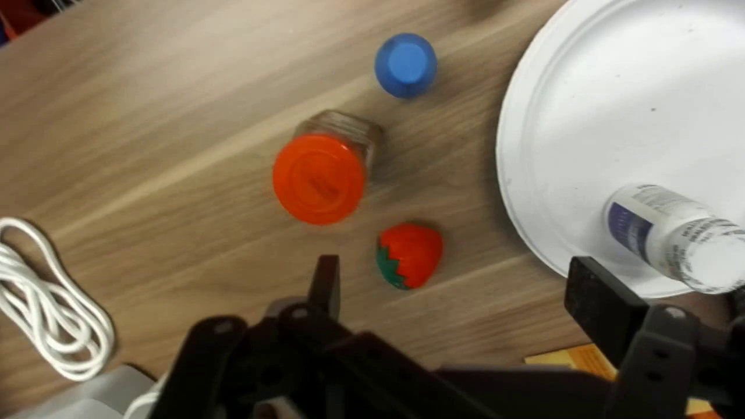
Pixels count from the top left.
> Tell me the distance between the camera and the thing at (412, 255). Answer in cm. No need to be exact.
It's about 28 centimetres away.
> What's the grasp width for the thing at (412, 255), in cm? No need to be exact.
Somewhere near 5 centimetres.
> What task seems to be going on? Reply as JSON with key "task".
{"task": "tabletop pick-and-place of small objects"}
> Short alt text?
Gripper above small objects on a wooden surface
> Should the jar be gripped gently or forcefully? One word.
Gently
